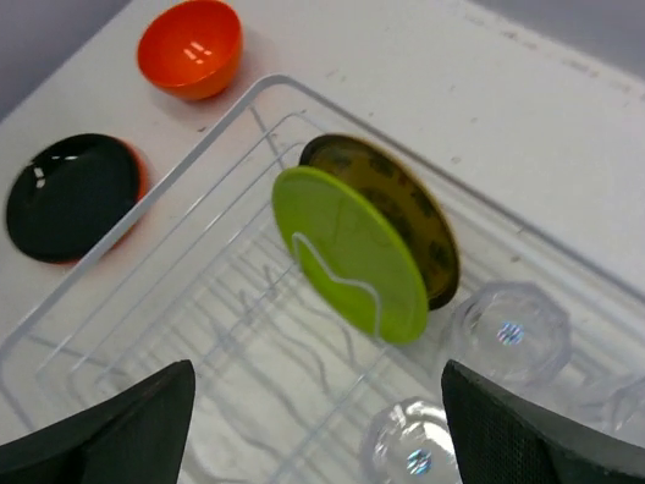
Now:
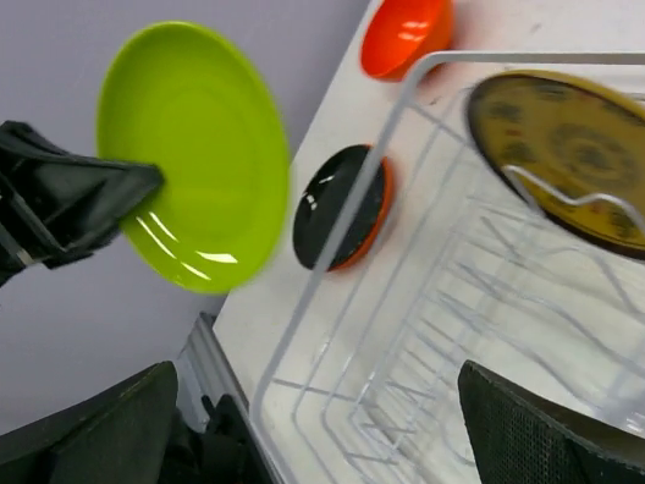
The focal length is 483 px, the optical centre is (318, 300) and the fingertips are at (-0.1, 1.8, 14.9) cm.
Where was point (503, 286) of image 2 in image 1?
[257, 319]
